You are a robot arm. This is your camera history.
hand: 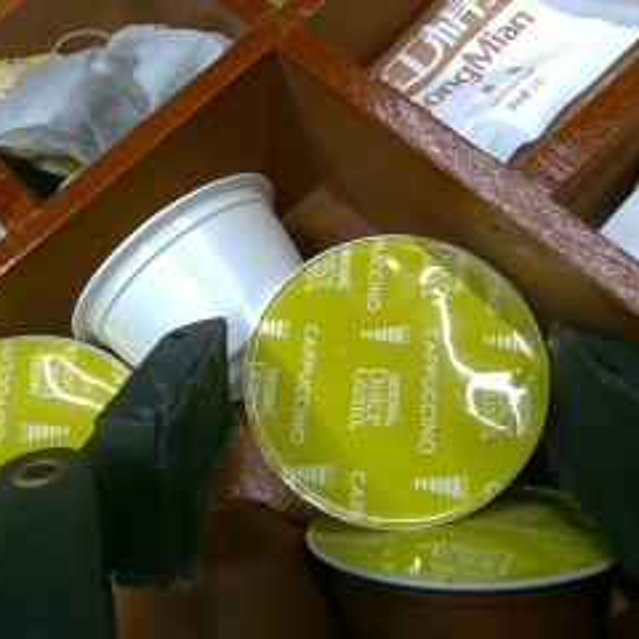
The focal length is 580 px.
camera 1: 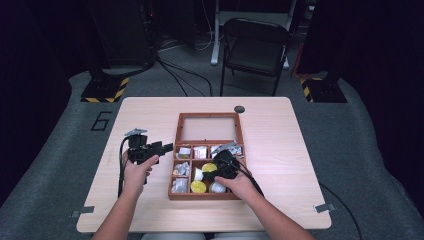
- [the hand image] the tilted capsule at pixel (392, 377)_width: 4.6 cm
